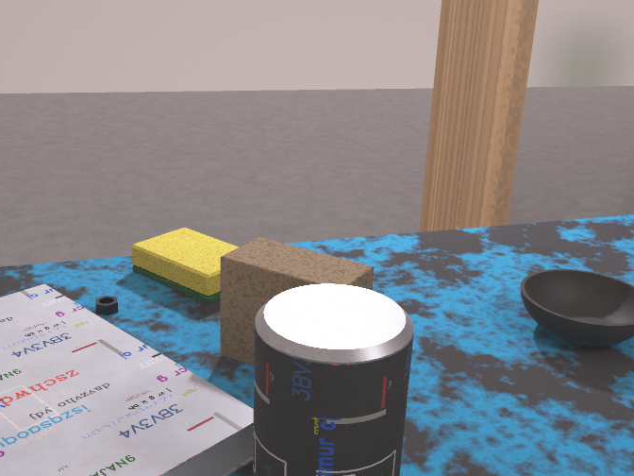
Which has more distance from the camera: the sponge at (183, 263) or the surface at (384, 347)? the sponge at (183, 263)
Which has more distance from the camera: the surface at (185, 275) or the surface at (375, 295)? the surface at (185, 275)
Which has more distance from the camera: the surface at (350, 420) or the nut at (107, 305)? the nut at (107, 305)
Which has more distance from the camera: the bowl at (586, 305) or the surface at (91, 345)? the bowl at (586, 305)
